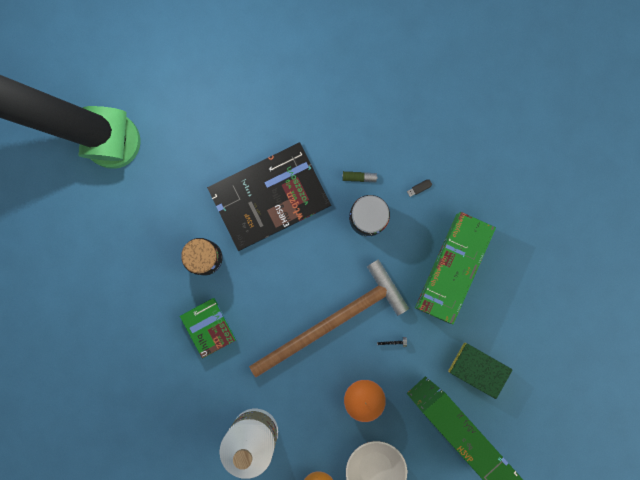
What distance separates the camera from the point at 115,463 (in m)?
1.884

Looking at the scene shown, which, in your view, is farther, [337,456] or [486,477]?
[337,456]

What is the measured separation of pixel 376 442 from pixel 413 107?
0.639 meters

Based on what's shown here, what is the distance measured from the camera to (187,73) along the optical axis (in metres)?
1.920

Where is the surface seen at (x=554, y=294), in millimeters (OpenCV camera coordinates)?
(448, 104, 1900)

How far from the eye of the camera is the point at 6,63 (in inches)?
75.63

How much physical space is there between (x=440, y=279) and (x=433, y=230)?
11.5 cm

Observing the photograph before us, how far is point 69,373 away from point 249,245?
1.379 feet

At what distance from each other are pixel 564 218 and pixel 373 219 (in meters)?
0.383

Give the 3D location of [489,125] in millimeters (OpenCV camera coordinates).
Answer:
(326, -220, 1916)

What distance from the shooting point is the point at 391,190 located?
190.9 cm

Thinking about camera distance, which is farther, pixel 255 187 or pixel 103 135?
pixel 255 187

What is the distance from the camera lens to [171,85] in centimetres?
191.9

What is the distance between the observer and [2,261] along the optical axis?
190.2cm

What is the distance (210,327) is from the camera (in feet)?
6.131

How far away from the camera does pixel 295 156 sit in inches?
74.67

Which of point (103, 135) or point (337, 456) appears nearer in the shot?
point (103, 135)
